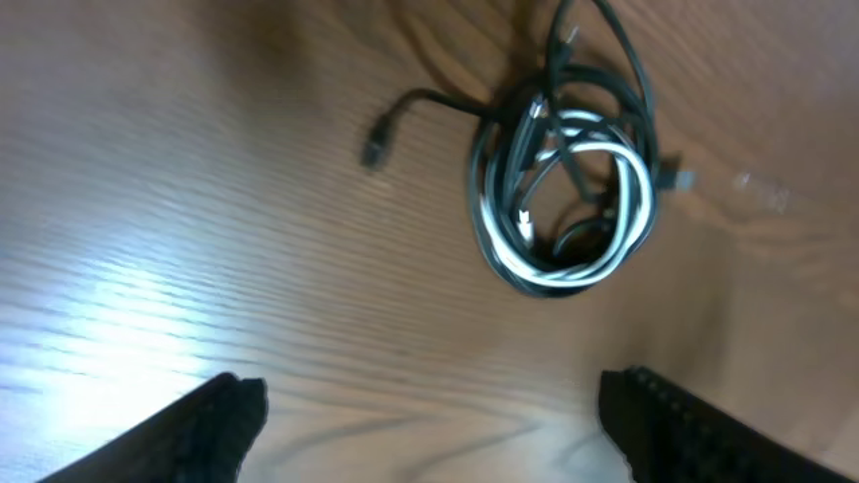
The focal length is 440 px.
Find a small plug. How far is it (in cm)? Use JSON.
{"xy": [377, 145], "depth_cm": 19.8}
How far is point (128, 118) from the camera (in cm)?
15.6
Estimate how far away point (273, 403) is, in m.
0.221
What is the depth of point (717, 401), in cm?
42.8
